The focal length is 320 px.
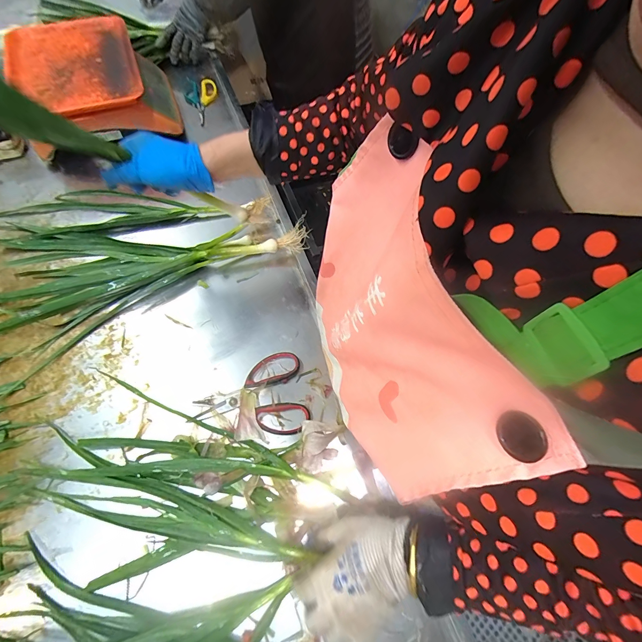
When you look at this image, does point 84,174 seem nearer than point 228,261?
No

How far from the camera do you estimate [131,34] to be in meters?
0.768

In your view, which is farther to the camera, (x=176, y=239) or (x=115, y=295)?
(x=176, y=239)

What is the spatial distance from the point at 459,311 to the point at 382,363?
100 mm

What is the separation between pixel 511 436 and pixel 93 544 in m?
0.527

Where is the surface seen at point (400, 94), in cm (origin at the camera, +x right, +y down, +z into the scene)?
(4.3, -12.2, 17.5)

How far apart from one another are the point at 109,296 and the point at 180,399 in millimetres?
219

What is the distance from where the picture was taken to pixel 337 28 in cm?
84.5

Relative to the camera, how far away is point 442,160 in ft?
0.530

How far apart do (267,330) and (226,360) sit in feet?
0.284

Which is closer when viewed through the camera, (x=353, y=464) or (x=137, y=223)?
(x=353, y=464)

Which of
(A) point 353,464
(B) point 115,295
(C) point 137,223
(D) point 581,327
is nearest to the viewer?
(D) point 581,327

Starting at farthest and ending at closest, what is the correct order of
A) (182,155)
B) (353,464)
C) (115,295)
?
(115,295), (353,464), (182,155)

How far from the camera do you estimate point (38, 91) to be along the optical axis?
0.606 metres

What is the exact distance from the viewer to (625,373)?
0.116m

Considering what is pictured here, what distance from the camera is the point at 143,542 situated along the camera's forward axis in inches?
16.69

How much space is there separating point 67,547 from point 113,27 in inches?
39.31

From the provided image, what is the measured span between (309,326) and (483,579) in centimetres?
39.0

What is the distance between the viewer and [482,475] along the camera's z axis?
0.581ft

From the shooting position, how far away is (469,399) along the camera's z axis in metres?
0.185

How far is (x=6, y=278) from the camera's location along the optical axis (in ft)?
1.853

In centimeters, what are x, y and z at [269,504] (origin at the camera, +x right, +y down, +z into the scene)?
(-6.9, 24.9, 43.8)

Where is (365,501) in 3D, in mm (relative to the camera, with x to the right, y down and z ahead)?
(63, 255, 457)
